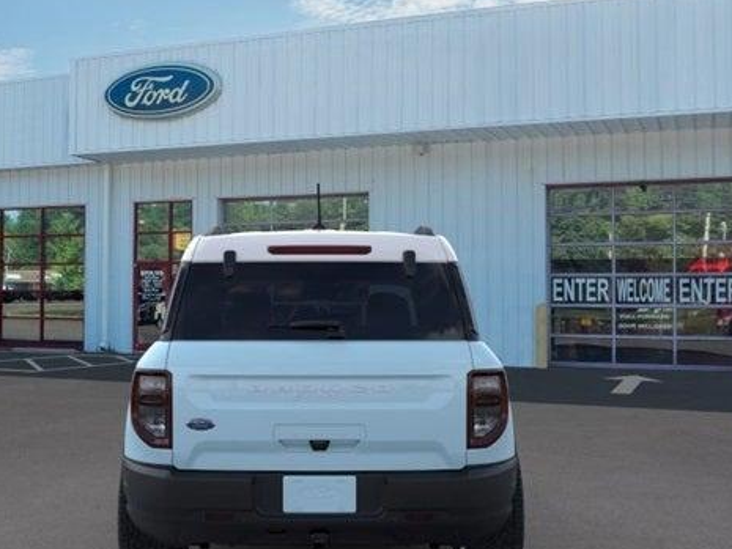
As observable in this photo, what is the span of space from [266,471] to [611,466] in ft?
15.5

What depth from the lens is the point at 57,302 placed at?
69.8 feet

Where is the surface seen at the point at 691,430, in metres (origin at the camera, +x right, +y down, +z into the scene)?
(3.52, 1.69, 9.74)

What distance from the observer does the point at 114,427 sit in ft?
31.1

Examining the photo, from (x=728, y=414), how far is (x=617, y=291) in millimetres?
6609

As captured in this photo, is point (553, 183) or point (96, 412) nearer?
point (96, 412)

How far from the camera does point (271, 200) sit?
1956 centimetres

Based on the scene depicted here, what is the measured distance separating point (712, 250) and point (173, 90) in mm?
11144

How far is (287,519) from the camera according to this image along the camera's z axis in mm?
3730

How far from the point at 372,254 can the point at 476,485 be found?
3.84 feet

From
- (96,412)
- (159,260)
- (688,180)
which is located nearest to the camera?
(96,412)

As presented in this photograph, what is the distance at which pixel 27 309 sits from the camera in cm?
2165

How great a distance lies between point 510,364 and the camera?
1752 cm

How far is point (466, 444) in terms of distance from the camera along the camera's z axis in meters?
3.86

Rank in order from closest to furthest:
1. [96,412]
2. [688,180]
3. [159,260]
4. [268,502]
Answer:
[268,502] → [96,412] → [688,180] → [159,260]

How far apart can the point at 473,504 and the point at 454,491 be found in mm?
106

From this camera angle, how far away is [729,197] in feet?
54.9

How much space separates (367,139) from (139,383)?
46.0 ft

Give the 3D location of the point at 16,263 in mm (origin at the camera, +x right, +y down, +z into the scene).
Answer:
(-8816, -284, 21985)

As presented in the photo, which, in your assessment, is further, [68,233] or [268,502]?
[68,233]

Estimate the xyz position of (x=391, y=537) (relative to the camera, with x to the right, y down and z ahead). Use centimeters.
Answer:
(11, 113, 378)

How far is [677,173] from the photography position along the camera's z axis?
55.1ft

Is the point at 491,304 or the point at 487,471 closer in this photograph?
the point at 487,471
